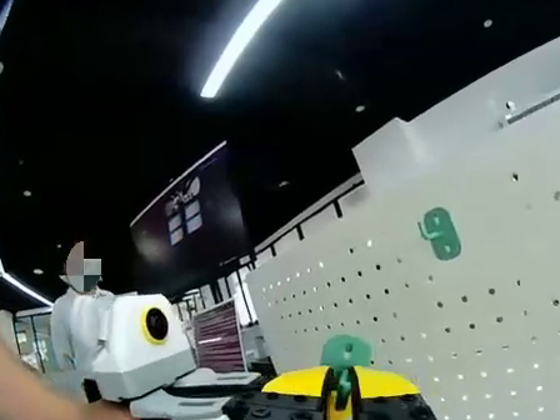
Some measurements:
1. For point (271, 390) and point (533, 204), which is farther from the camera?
Point (533, 204).
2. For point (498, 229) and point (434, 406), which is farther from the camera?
Point (434, 406).
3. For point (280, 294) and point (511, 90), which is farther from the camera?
Point (511, 90).
